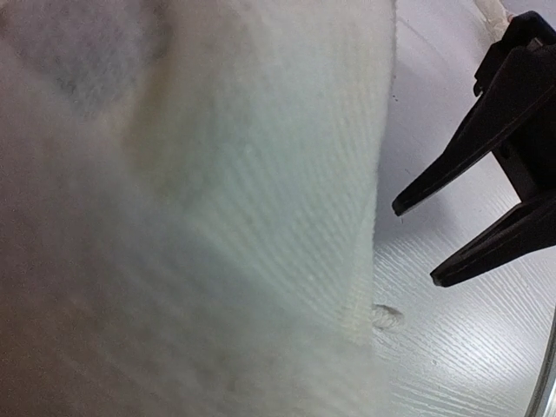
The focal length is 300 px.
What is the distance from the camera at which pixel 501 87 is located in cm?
7.6

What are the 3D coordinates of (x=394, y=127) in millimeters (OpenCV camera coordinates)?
(77, -47, 167)

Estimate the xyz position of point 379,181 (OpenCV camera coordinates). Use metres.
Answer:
(0.060, -0.012, 0.153)

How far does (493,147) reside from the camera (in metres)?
0.081

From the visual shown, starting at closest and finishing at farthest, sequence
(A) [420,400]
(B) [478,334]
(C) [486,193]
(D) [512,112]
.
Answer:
(D) [512,112], (A) [420,400], (B) [478,334], (C) [486,193]

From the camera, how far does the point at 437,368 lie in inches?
5.47

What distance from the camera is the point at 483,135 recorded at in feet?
0.268

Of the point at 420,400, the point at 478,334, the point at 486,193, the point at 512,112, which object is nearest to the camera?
the point at 512,112

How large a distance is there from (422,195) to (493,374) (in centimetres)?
18.2

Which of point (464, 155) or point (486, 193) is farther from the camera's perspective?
point (486, 193)

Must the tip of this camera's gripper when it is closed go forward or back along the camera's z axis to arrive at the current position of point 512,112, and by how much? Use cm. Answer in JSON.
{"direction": "back", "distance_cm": 1.8}

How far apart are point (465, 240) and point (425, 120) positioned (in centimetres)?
8.6

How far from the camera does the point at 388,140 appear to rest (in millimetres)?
162

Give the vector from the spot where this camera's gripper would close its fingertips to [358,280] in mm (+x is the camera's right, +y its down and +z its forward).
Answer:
(44, -15, 45)

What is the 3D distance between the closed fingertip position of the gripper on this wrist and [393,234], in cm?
9.3

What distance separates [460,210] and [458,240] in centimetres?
2.1

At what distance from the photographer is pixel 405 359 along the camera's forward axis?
134 millimetres

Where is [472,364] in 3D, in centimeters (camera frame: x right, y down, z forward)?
(13.8, 11.0, 14.8)

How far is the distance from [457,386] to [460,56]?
11.26 inches

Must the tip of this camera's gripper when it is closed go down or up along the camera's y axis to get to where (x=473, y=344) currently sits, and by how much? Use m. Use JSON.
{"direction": "down", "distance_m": 0.043}

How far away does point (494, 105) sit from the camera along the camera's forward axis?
0.257 feet

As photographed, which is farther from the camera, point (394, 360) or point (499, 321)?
point (499, 321)

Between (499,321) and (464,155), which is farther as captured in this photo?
(499,321)

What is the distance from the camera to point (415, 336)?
0.139 m

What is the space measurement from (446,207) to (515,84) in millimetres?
108

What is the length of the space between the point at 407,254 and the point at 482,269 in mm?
55

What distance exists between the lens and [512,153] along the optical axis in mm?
109
